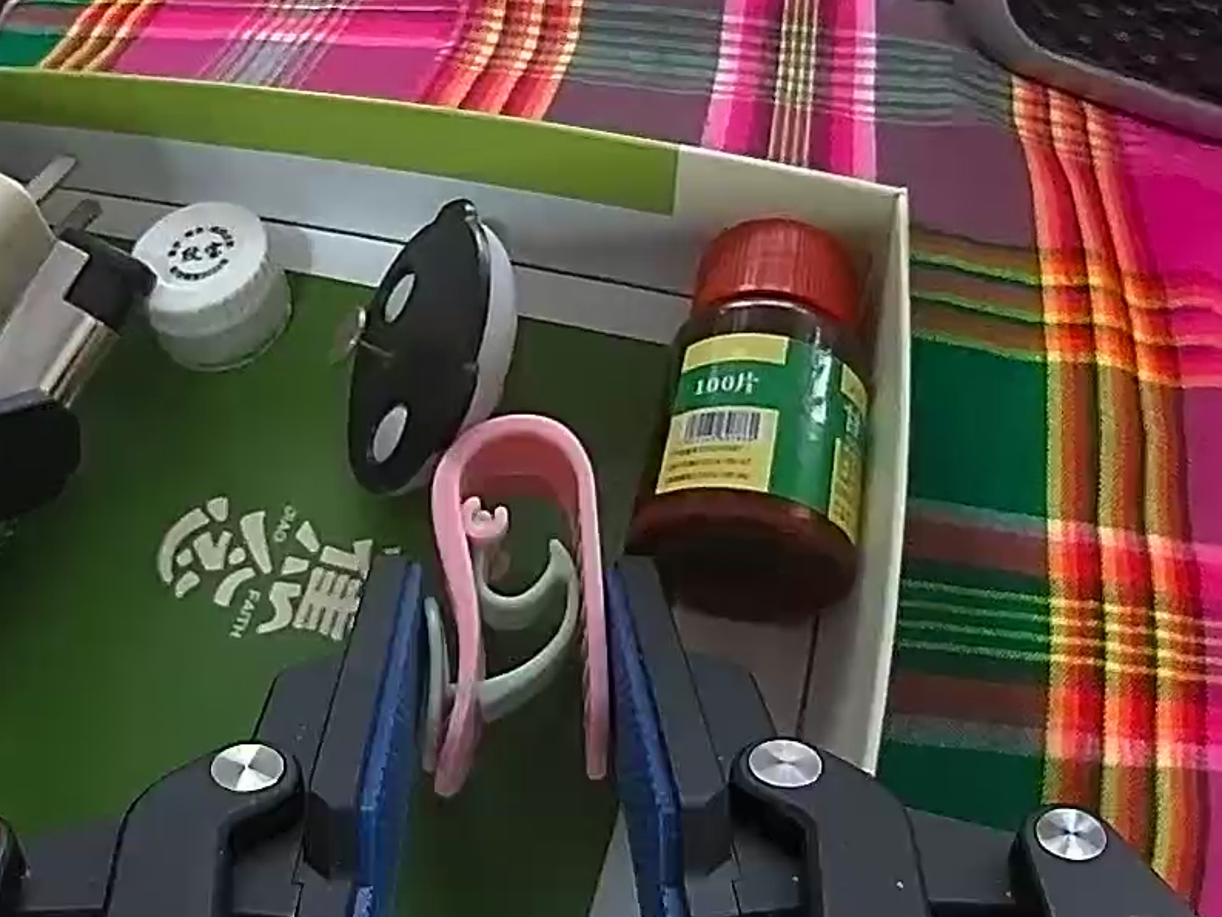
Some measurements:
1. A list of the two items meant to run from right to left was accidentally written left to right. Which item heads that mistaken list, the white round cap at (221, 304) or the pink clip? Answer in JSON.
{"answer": "the white round cap"}
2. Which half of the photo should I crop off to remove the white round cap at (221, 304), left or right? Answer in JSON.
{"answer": "left"}
